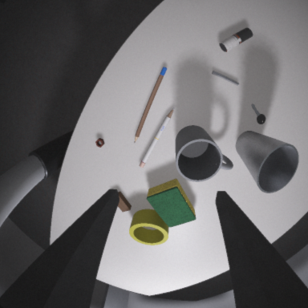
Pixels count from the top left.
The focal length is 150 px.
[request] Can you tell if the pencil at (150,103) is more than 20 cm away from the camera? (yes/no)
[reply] Yes
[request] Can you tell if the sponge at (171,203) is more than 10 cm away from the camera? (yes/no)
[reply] Yes
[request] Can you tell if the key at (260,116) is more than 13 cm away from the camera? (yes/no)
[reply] Yes
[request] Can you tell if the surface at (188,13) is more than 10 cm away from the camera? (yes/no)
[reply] Yes
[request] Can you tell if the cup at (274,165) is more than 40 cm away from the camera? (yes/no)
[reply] No
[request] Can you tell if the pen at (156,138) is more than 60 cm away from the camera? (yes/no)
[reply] No
